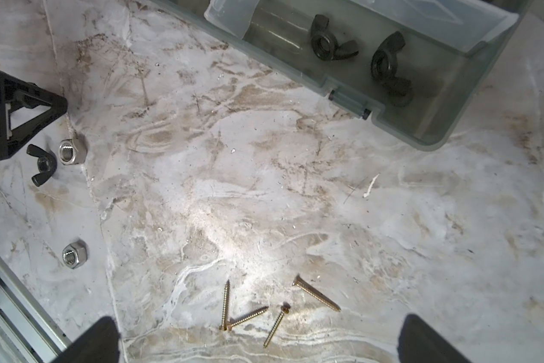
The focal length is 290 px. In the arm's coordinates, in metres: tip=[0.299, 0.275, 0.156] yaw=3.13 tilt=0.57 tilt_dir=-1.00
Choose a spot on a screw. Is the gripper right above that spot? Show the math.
Screw: pixel (301, 283)
Spot straight below the gripper: (315, 234)
Error right in the image: about -0.011 m
Error up in the image: about -0.036 m
Image right, in the arm's axes = (cos(yaw), sin(yaw)) = (cos(3.13), sin(3.13)) = (-1.000, 0.012)
Image up, in the arm's axes = (-sin(yaw), cos(yaw)) = (-0.012, -1.000)
Move = error right * image right + error up * image up = -0.011 * (-1.000, 0.012) + (-0.036) * (-0.012, -1.000) = (0.011, 0.036) m
Target = tip + move = (0.299, 0.275) + (0.011, 0.036) = (0.310, 0.311) m
Length of the move = sqrt(0.011^2 + 0.036^2) = 0.038 m
Lined up (within 0.02 m)? 0.038 >= 0.02, so no
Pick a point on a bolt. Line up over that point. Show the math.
Bolt: pixel (249, 315)
Spot straight below the gripper: (315, 234)
Error right in the image: about -0.054 m
Error up in the image: about -0.068 m
Image right, in the arm's axes = (cos(yaw), sin(yaw)) = (cos(3.13), sin(3.13)) = (-1.000, 0.012)
Image up, in the arm's axes = (-sin(yaw), cos(yaw)) = (-0.012, -1.000)
Move = error right * image right + error up * image up = -0.054 * (-1.000, 0.012) + (-0.068) * (-0.012, -1.000) = (0.055, 0.067) m
Target = tip + move = (0.299, 0.275) + (0.055, 0.067) = (0.354, 0.342) m
Length of the move = sqrt(0.055^2 + 0.067^2) = 0.087 m
Lined up before moving (within 0.02 m)? 0.087 >= 0.02, so no
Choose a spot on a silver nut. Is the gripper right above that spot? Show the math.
Silver nut: pixel (72, 151)
Spot straight below the gripper: (315, 234)
Error right in the image: about -0.230 m
Error up in the image: about 0.063 m
Image right, in the arm's axes = (cos(yaw), sin(yaw)) = (cos(3.13), sin(3.13)) = (-1.000, 0.012)
Image up, in the arm's axes = (-sin(yaw), cos(yaw)) = (-0.012, -1.000)
Move = error right * image right + error up * image up = -0.230 * (-1.000, 0.012) + 0.063 * (-0.012, -1.000) = (0.229, -0.066) m
Target = tip + move = (0.299, 0.275) + (0.229, -0.066) = (0.528, 0.209) m
Length of the move = sqrt(0.229^2 + (-0.066)^2) = 0.238 m
Lined up (within 0.02 m)? 0.238 >= 0.02, so no
